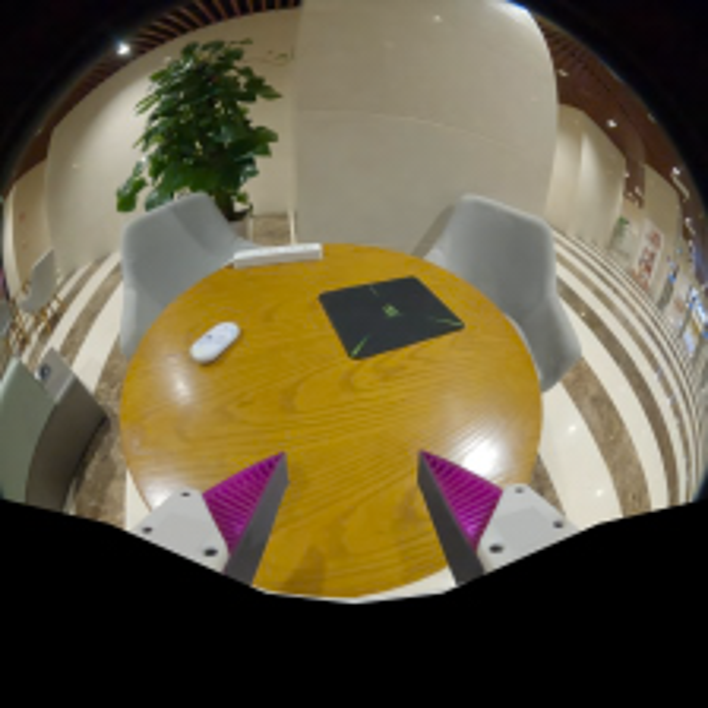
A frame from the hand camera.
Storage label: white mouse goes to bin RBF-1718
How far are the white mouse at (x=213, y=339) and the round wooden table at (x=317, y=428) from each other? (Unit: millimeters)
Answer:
251 mm
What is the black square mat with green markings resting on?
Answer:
It is resting on the round wooden table.
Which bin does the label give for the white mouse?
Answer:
The label gives bin RBF-1718 for the white mouse.
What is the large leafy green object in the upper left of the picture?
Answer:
It is a plant.
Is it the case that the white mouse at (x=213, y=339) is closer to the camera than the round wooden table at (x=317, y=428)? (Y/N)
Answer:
N
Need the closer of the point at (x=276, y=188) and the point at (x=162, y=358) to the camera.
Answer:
the point at (x=162, y=358)
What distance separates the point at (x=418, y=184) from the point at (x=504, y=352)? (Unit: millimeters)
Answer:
920 mm
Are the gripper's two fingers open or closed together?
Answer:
The gripper's two fingers are open, with a gap between them.
